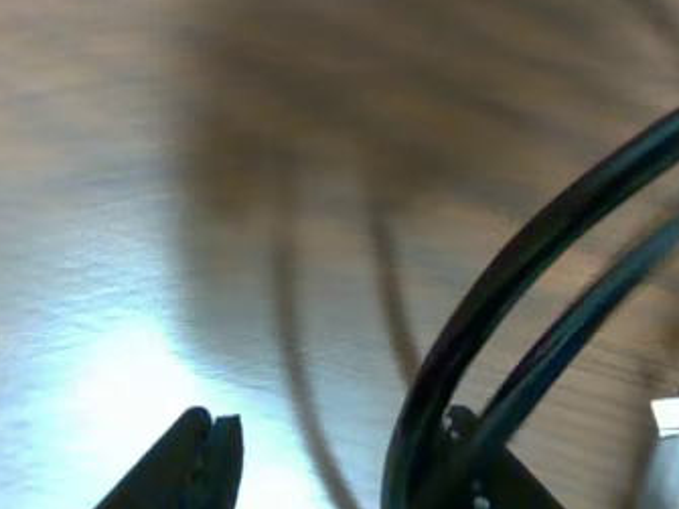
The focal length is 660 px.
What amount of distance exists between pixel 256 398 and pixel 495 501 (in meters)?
0.076

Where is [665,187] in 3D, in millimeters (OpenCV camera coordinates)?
(67, -14, 136)

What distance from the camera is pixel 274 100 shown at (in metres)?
0.126

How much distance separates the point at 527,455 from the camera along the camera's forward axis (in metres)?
0.147

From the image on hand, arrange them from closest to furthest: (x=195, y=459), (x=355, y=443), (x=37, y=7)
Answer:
(x=195, y=459) → (x=37, y=7) → (x=355, y=443)

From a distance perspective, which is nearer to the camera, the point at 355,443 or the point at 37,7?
the point at 37,7

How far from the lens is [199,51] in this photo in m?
0.123

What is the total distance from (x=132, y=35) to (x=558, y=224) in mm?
91

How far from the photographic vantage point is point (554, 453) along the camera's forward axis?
0.147 m

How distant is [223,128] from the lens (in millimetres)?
126

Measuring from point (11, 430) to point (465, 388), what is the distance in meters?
0.094

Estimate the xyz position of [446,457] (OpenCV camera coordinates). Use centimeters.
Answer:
(1.4, 2.6, 8.7)

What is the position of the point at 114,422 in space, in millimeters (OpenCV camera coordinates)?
(-46, 34, 137)

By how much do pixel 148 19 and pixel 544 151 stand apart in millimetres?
81

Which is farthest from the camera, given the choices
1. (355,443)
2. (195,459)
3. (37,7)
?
(355,443)

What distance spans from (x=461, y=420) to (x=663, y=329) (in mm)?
74

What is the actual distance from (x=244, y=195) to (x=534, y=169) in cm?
5.9

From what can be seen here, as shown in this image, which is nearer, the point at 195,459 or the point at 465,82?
the point at 195,459

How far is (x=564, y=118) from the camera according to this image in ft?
0.431

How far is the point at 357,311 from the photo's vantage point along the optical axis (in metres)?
0.136

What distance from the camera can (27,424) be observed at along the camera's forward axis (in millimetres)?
136

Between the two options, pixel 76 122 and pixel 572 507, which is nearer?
pixel 76 122

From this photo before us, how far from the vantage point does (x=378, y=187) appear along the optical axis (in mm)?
131
